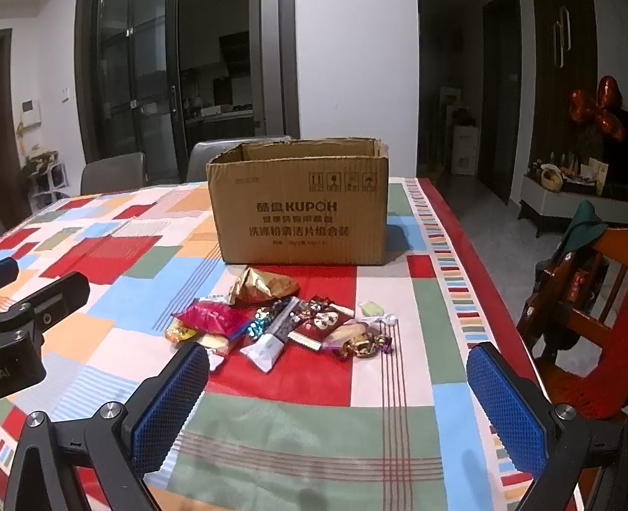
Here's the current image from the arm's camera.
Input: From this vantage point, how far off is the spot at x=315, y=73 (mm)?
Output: Somewhere near 1353 millimetres.
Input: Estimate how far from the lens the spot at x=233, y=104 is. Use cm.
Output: It's 366 centimetres away.
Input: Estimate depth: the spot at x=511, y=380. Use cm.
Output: It's about 7 centimetres away.
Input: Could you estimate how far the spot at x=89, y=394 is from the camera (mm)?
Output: About 244 millimetres from the camera.
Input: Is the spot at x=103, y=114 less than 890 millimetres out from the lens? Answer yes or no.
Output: No
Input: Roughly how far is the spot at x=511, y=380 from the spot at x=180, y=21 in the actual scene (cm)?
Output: About 444 centimetres, straight-line.
